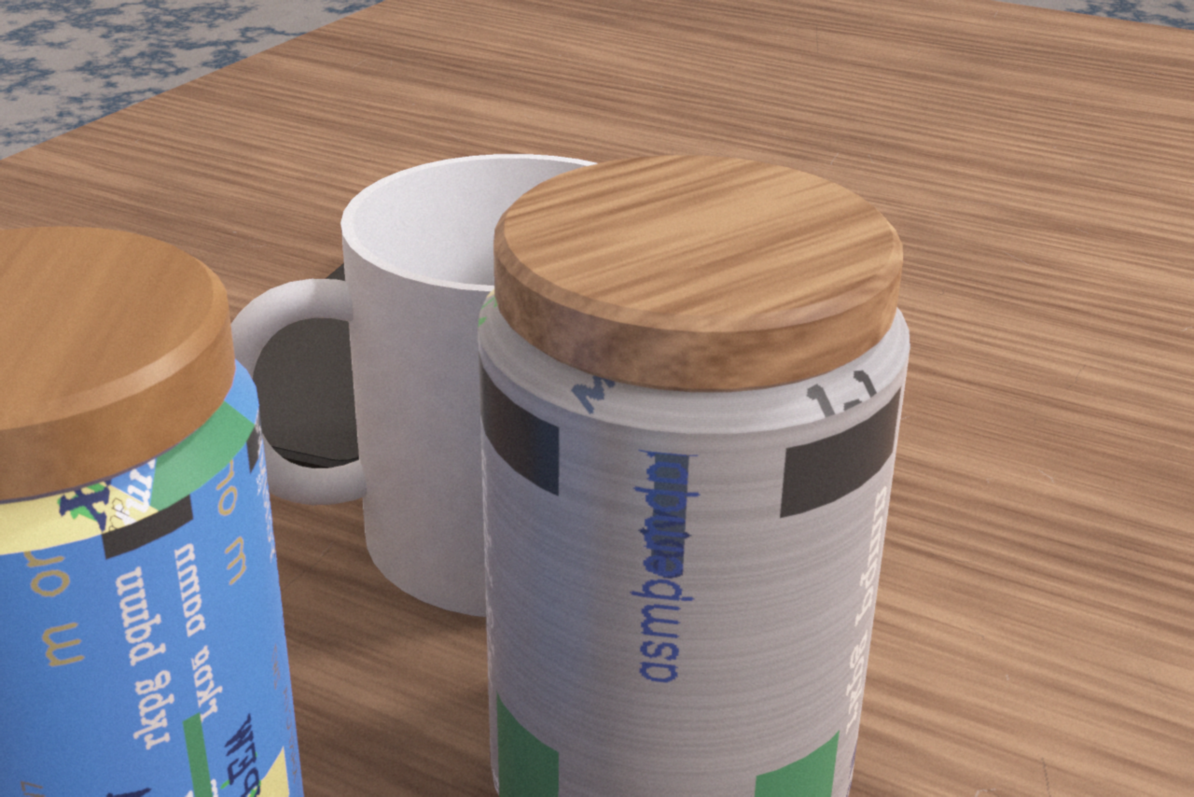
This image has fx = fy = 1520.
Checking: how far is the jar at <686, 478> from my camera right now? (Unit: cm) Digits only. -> 26.6
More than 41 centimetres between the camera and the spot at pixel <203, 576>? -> nope
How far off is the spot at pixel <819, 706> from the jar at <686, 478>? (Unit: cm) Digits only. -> 6.8
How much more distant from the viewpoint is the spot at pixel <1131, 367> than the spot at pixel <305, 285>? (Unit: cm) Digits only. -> 14.4
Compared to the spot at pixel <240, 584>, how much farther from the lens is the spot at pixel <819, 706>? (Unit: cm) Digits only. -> 6.5
